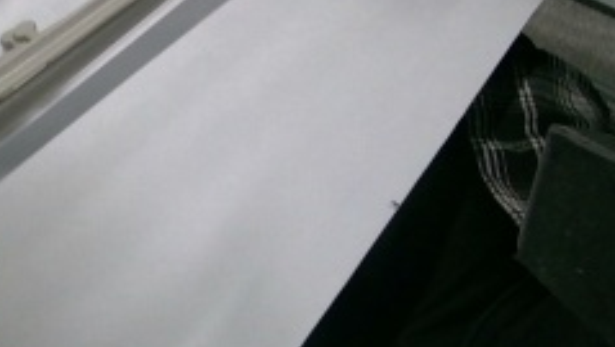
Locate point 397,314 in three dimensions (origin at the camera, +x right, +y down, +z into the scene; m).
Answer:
(0.046, 0.074, 0.299)

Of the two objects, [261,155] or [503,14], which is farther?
[503,14]

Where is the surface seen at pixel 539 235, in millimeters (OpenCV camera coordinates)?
(36, 10, 95)

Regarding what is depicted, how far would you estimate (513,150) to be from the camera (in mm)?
344

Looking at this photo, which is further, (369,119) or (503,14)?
(503,14)

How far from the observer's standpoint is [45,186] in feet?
0.65

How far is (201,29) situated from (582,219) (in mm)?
214

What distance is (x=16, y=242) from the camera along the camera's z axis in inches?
7.17

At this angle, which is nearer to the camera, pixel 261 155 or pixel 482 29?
pixel 261 155

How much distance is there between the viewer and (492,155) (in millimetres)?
341

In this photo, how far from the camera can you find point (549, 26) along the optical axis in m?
1.49

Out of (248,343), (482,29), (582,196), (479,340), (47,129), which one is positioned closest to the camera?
(582,196)

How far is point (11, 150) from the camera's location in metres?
0.20

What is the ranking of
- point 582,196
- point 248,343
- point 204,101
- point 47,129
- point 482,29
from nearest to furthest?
point 582,196 → point 248,343 → point 47,129 → point 204,101 → point 482,29

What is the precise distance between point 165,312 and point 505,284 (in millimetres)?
192

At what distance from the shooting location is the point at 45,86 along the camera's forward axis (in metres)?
0.23

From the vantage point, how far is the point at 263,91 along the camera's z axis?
0.823 ft

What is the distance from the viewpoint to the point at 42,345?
165 millimetres

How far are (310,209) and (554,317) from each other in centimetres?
13.2

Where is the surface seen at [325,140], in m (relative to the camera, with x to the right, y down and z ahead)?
(0.007, -0.014, 0.242)

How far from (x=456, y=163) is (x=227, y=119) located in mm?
156

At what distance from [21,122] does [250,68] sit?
0.339ft

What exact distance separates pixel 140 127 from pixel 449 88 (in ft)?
0.48
